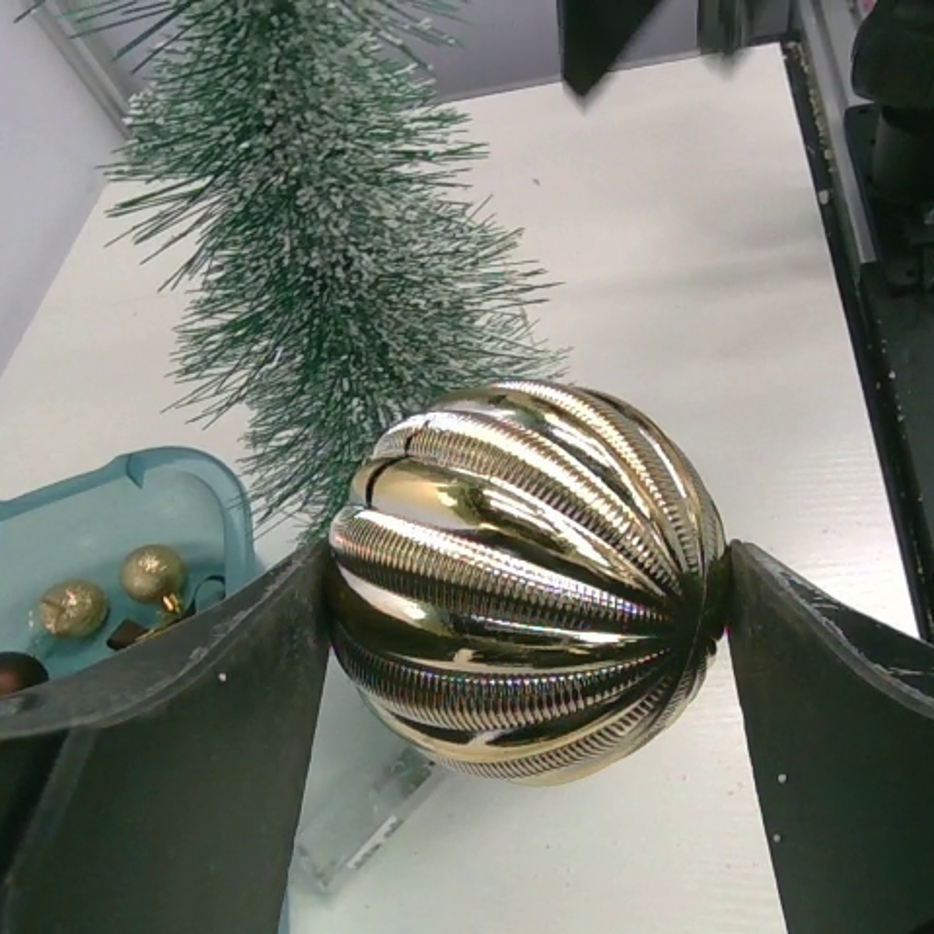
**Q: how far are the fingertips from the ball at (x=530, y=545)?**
2.9 cm.

